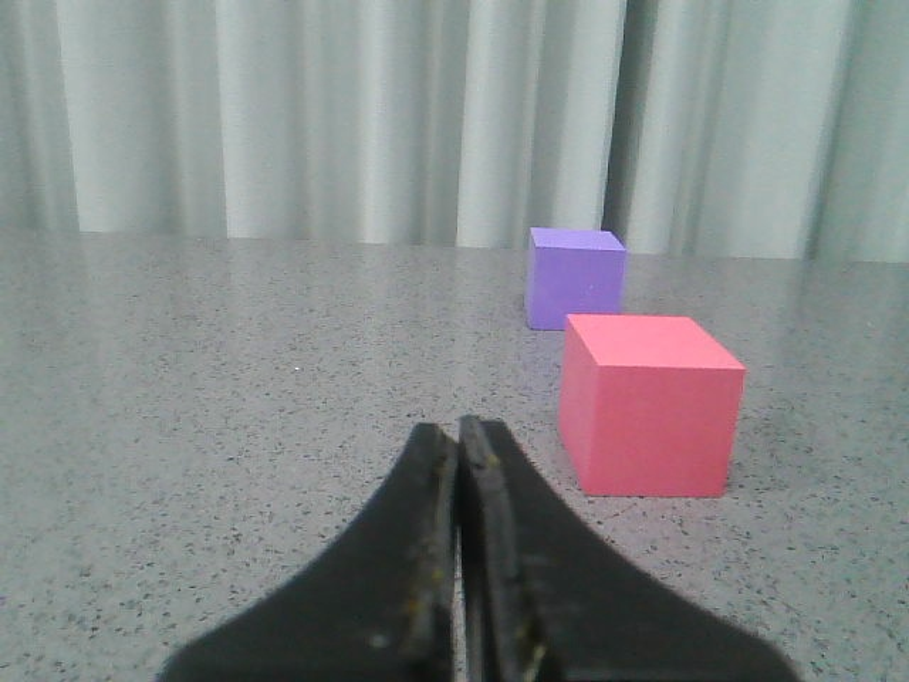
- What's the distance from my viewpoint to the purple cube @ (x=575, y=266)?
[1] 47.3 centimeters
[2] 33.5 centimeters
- [1] 47.3 centimeters
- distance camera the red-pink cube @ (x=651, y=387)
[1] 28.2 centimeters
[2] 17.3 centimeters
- [1] 28.2 centimeters
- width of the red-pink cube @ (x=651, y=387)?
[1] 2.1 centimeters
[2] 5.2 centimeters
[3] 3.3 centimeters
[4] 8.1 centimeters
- [4] 8.1 centimeters
